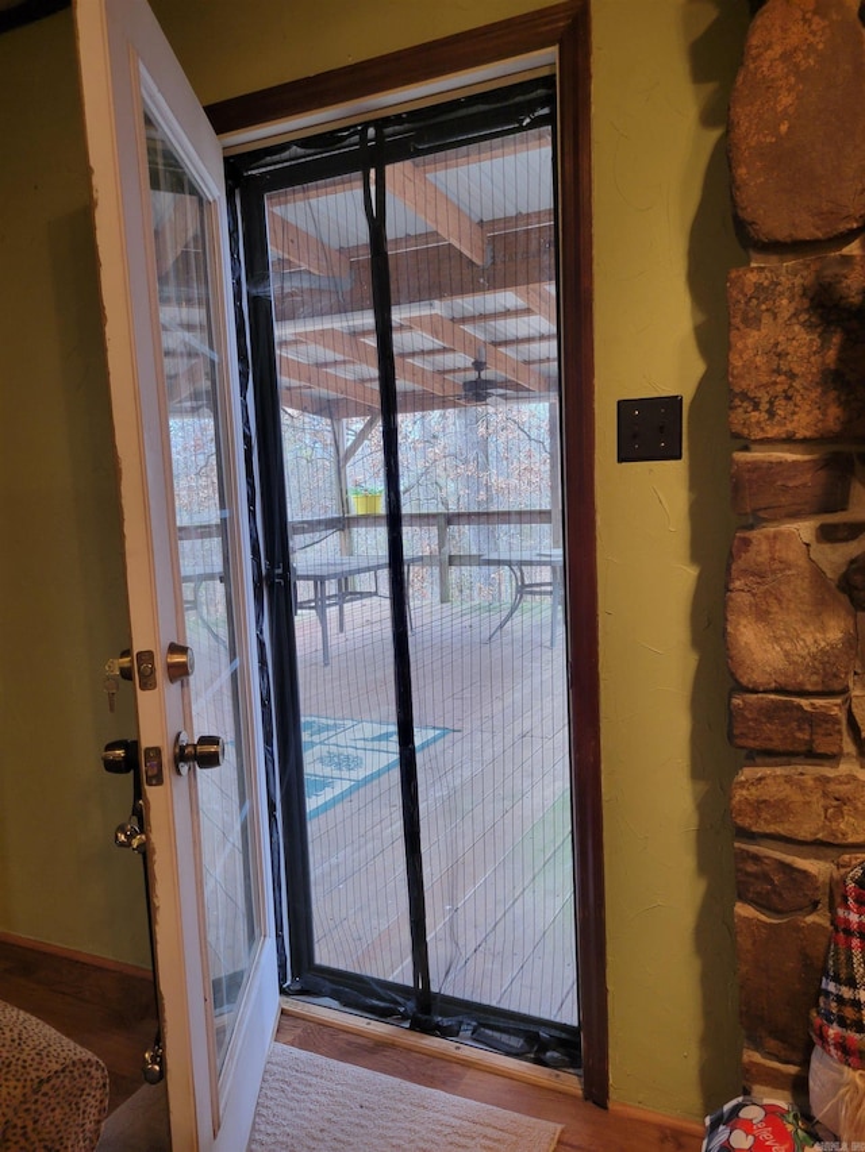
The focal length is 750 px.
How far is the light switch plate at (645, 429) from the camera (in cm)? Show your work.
Endpoints: (649, 397), (649, 462)
True size ~ 11.2 cm
Size in the image = 462 - 397 = 65 px
Distance = focal length * true size / size in the image = 750 * 11.2 / 65 = 129.2 cm
